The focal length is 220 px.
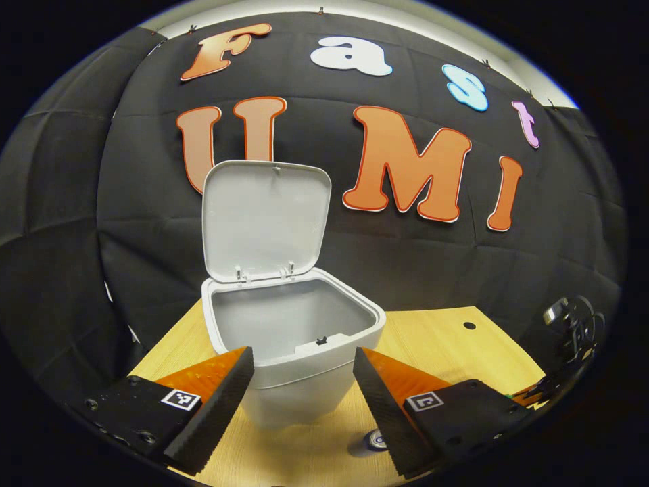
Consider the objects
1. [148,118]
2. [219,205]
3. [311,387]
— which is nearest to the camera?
[311,387]

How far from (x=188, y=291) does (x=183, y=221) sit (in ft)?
1.031

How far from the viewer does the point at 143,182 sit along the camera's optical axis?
456 mm

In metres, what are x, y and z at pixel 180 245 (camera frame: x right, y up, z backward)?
(-0.460, -0.006, -0.587)

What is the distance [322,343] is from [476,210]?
0.676 metres

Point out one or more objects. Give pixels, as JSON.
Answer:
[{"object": "grey bin", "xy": [293, 352]}]

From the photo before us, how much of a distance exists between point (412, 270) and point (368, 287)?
0.162 metres

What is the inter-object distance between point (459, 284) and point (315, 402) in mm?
724

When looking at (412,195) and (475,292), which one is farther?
(475,292)

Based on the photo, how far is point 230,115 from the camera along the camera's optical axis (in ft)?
1.436

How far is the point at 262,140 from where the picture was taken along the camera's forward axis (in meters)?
0.448

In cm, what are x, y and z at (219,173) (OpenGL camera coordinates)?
(-14.2, 11.1, -25.8)

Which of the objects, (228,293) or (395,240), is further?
(395,240)

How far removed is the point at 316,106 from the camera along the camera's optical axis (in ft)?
1.469

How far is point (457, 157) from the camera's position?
1.627 ft

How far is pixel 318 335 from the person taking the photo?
459 millimetres

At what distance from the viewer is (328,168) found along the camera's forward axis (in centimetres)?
51.6

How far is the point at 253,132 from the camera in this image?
43.7cm
